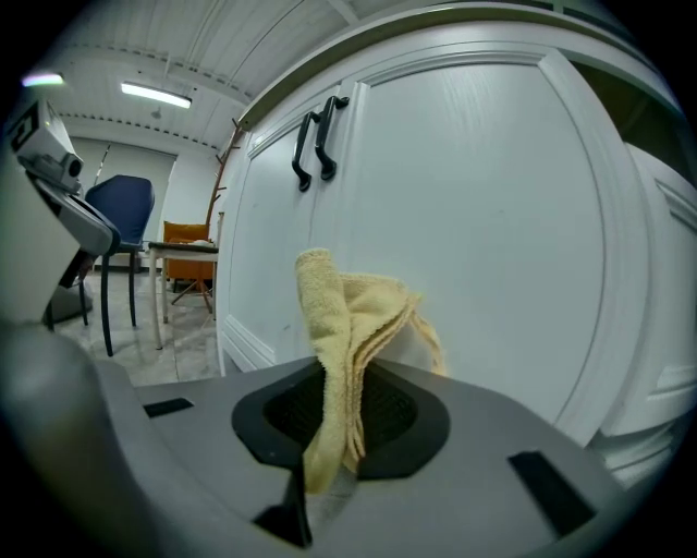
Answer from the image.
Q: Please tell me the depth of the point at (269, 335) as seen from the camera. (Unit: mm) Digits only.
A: 209
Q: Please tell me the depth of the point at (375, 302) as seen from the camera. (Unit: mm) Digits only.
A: 102
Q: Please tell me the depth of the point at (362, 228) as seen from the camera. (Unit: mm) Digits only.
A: 133
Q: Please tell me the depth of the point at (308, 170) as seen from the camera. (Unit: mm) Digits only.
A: 173
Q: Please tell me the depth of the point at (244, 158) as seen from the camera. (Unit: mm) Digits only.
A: 314
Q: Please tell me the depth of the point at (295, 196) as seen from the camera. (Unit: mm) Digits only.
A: 185
